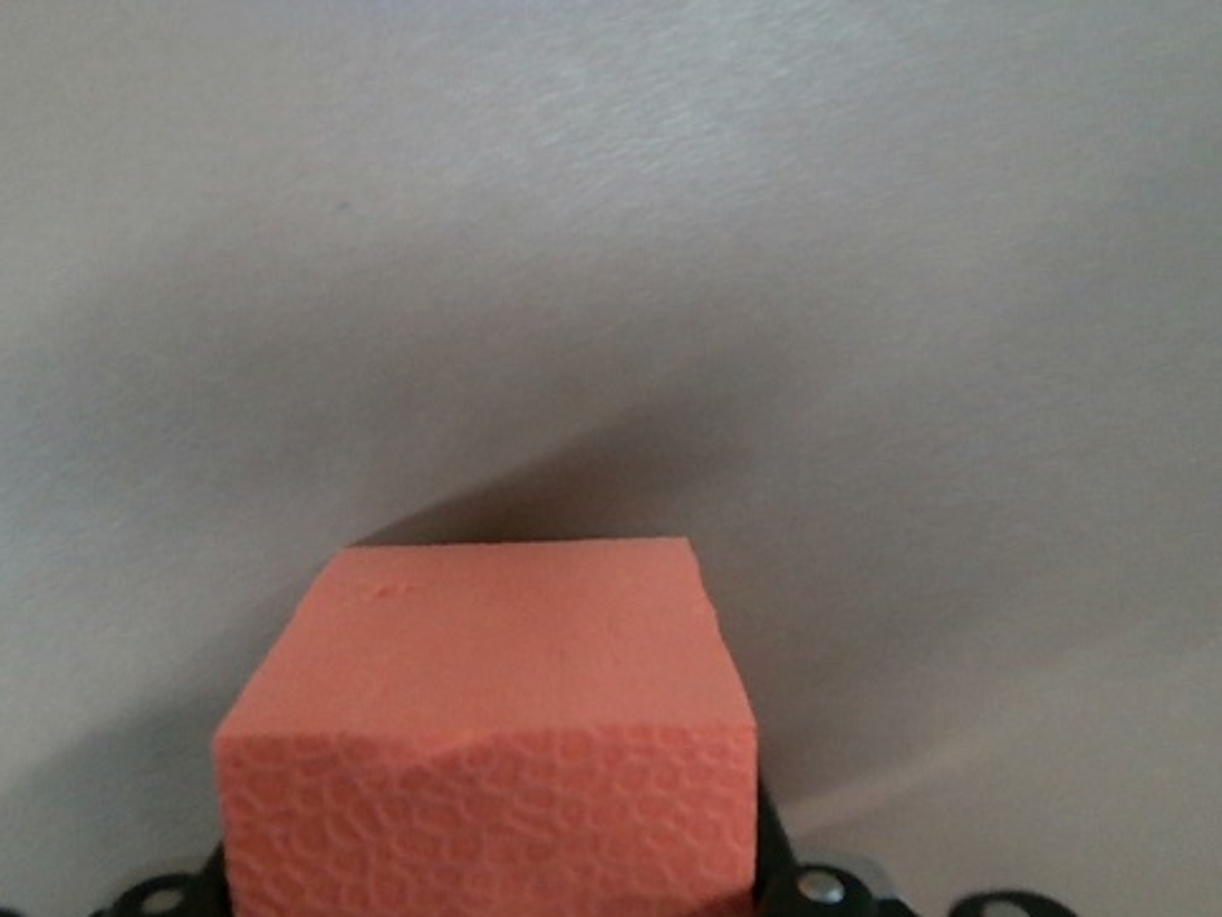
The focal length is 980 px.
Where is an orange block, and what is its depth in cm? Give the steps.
Pixel: (488, 746)
Edge pixels: (222, 798), (757, 781)
Size in the image = sqrt((757 - 222)^2 + (798 - 781)^2) = 535 px
Physical size: about 5.7 cm
Distance = focal length * physical size / size in the image = 980 * 5.7 / 535 = 10.4 cm
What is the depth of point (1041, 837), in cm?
17.1
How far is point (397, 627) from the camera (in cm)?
12.8
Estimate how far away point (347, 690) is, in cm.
11.2
